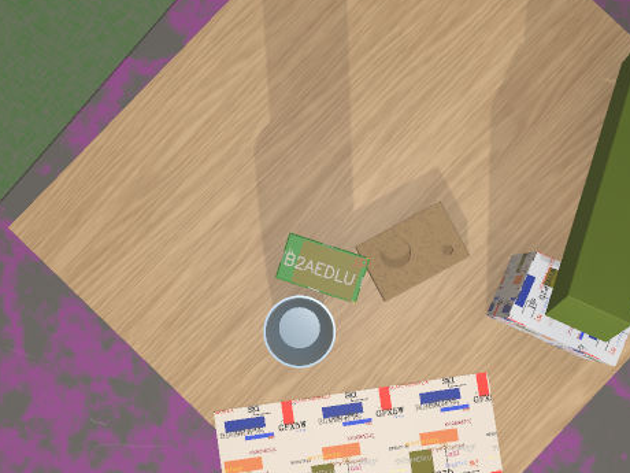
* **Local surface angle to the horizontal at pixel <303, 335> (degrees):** 0
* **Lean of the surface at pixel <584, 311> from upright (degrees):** 24
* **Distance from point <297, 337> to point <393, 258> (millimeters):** 94
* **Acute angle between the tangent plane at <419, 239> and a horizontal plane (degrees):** 0
